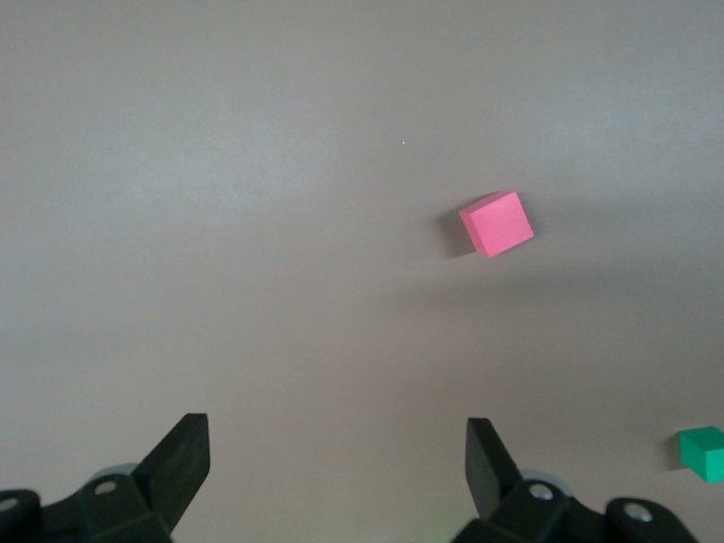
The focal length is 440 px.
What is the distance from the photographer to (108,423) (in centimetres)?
63.5

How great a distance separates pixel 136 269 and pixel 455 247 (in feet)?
1.41

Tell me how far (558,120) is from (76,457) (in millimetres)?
825

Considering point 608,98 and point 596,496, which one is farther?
point 596,496

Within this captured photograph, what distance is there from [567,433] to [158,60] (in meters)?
0.75

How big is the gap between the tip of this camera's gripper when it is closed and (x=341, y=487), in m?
0.55

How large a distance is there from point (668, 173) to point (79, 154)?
29.99 inches

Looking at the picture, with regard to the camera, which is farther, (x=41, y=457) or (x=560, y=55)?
(x=41, y=457)

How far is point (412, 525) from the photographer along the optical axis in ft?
2.18

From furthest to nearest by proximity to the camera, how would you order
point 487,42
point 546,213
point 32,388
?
point 32,388 → point 546,213 → point 487,42

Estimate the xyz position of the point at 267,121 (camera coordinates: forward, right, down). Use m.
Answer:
(0.553, -0.124, -0.196)

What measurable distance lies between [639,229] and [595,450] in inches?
12.86

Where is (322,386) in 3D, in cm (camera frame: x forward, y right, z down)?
(62.2, -6.0, 15.6)

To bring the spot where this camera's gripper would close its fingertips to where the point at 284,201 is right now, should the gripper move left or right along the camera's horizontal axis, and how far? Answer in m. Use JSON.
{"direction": "left", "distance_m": 0.095}

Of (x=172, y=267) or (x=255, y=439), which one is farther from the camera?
(x=255, y=439)

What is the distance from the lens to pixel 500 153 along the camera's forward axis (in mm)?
560

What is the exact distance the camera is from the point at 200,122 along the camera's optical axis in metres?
0.55

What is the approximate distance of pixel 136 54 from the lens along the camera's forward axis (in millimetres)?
538

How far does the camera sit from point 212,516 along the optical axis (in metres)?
0.66

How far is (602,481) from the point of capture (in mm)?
650

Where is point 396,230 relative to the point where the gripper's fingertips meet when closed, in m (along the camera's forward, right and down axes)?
(0.414, 0.051, -0.123)

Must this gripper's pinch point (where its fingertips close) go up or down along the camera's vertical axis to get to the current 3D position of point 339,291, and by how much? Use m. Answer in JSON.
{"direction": "up", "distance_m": 0.042}

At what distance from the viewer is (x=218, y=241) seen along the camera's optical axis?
1.911 ft

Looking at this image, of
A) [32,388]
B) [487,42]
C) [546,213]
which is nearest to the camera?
[487,42]

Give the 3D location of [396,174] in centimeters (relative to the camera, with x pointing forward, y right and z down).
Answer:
(56.5, 4.0, -13.1)

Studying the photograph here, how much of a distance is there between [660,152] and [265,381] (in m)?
0.61

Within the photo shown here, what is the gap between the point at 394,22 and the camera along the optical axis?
530 millimetres
